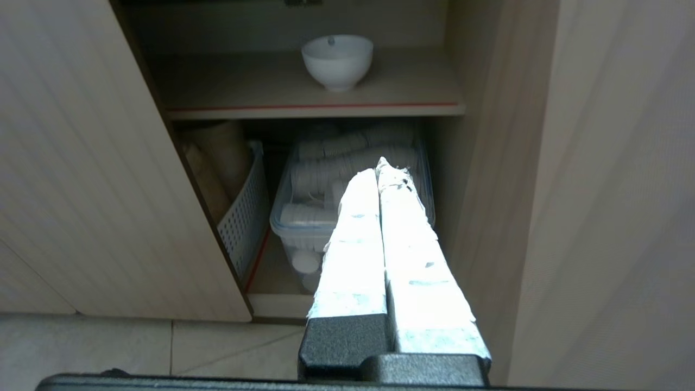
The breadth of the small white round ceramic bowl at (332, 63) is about 103 mm.
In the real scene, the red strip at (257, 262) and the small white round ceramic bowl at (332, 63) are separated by 521 mm, point to point.
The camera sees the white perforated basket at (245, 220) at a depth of 786 mm.
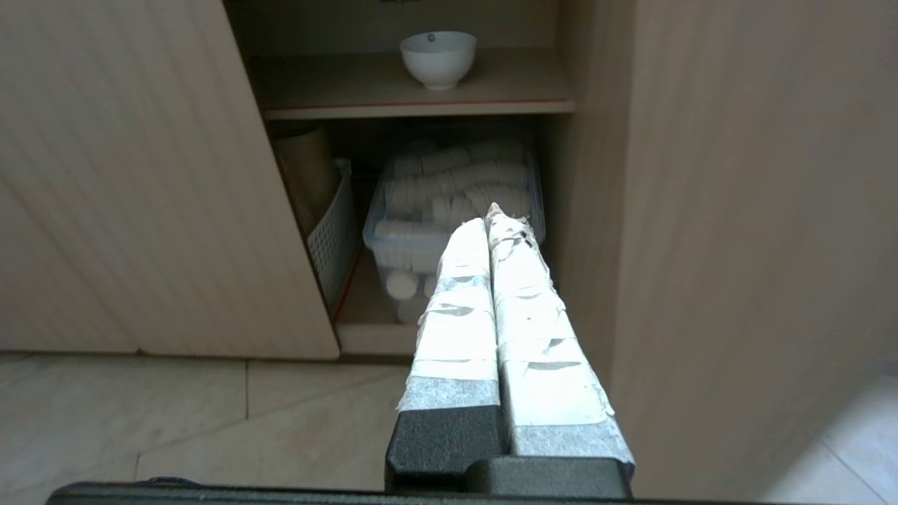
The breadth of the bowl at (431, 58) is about 101 mm.
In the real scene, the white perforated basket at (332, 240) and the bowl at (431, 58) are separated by 408 mm, point to point.
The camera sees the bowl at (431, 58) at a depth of 639 mm.
